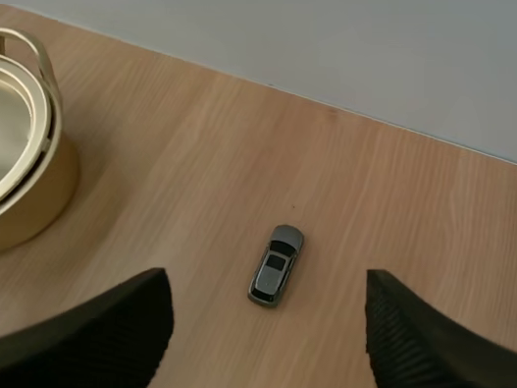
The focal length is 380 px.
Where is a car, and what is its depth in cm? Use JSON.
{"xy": [268, 284], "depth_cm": 28.7}
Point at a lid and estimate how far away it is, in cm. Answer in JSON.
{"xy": [22, 103], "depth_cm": 30.6}
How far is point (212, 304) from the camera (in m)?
0.299
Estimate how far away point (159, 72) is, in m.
0.410
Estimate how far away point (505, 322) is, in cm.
29.9
